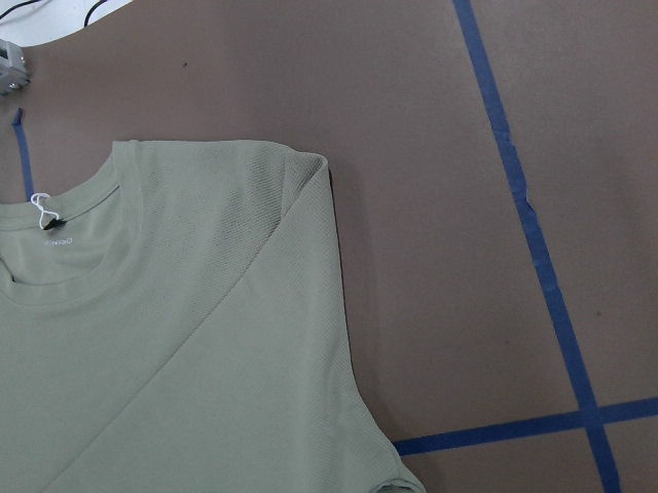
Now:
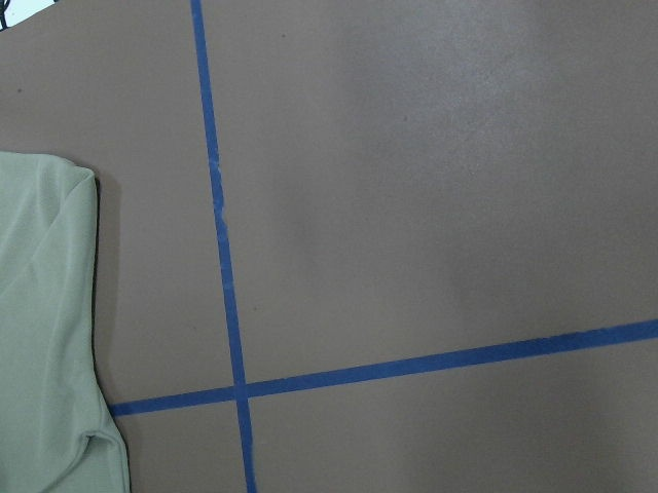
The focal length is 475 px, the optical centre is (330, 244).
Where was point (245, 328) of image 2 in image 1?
[585, 338]
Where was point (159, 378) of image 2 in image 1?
[462, 406]
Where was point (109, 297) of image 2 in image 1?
[368, 310]
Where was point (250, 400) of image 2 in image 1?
[606, 426]
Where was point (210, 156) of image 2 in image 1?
[496, 130]
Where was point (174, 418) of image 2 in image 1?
[492, 454]
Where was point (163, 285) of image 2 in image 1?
[450, 291]
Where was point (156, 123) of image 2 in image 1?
[406, 94]
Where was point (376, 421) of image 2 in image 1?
out of view
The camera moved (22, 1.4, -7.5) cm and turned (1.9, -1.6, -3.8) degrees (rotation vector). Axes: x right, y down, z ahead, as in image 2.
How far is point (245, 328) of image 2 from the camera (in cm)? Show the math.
Match in image 1: (585, 338)
Lens distortion: small
Corrected for the turn = (585, 338) rotated by (-1.9, 1.6, 3.8) degrees = (597, 374)
Disparity in x = 597 - 245 = 352 px
Pixels from centre = 597 - 330 = 267 px
Depth = (focal length * move right - pixels from centre * move ahead) / disparity = (475 * 22 - 267 * (-7.5)) / 352 = (10450 - (-2002.5)) / 352 = 12452.5 / 352 = 35.4 cm
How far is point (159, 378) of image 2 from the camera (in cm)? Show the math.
Match in image 1: (462, 406)
Lens distortion: small
Corrected for the turn = (462, 406) rotated by (-1.9, 1.6, 3.8) degrees = (466, 434)
Disparity in x = 466 - 159 = 307 px
Pixels from centre = 466 - 330 = 136 px
Depth = (focal length * move right - pixels from centre * move ahead) / disparity = (475 * 22 - 136 * (-7.5)) / 307 = (10450 - (-1020)) / 307 = 11470 / 307 = 37.4 cm
